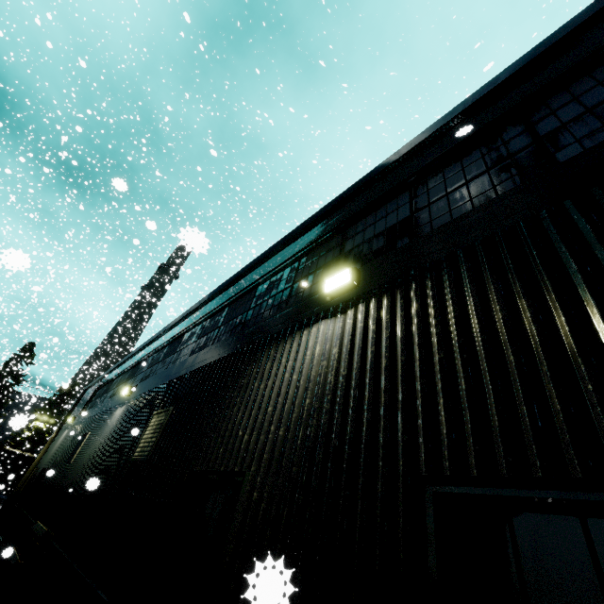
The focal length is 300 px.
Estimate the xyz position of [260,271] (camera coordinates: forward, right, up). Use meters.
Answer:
(7.09, -0.99, 0.72)

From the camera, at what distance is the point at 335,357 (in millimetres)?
3324

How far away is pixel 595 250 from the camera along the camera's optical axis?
2008mm

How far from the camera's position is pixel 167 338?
1040 cm

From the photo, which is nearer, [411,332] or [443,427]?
[443,427]

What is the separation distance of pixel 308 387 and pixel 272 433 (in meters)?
0.65

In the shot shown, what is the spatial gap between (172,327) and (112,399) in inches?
147

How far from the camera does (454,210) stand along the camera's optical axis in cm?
350

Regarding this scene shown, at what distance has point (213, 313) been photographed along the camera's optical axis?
832cm

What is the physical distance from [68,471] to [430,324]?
12.5 meters

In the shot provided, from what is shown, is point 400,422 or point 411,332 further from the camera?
point 411,332

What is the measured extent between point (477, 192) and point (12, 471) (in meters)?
54.1

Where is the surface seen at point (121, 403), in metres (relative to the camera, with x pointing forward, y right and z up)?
(9.85, -5.90, -3.31)

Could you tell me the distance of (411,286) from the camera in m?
3.08

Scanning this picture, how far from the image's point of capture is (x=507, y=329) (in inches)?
83.9

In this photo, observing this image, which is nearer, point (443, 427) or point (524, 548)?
point (524, 548)

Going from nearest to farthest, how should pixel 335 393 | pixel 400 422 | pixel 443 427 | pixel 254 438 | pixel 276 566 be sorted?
pixel 276 566, pixel 443 427, pixel 400 422, pixel 335 393, pixel 254 438

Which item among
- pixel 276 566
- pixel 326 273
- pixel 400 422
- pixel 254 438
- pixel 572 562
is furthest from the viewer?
pixel 326 273

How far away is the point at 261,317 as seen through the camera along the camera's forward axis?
5832mm

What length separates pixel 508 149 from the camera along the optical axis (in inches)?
135

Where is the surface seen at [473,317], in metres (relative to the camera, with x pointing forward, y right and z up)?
(2.38, 1.35, -0.12)

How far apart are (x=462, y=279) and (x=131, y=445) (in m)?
7.34

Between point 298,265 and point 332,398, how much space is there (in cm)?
344
